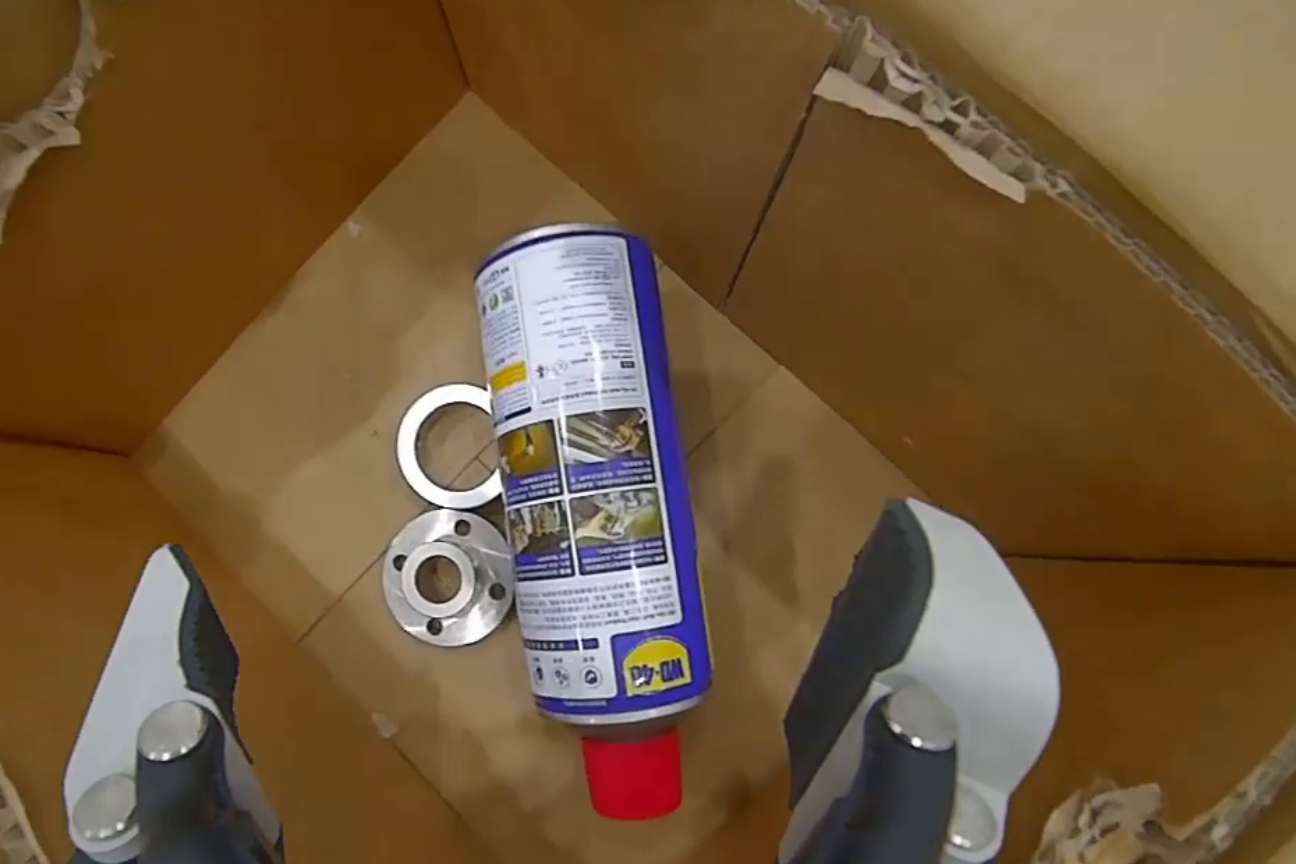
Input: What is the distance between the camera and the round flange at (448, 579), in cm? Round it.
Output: 28 centimeters
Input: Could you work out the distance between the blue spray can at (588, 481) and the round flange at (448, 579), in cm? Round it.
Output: 10 centimeters
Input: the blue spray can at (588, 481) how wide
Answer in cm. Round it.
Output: 6 centimeters
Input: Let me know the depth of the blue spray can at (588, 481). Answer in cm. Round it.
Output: 20 centimeters
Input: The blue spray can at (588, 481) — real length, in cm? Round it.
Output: 19 centimeters
